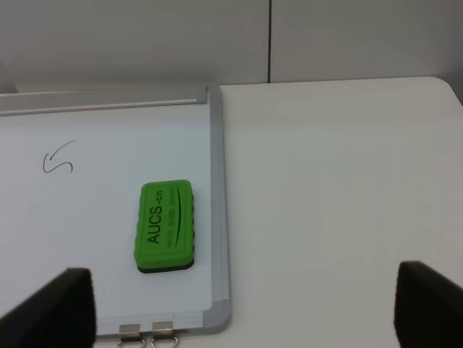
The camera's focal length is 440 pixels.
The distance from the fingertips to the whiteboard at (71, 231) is 41cm.
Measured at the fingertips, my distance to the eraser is 34cm.
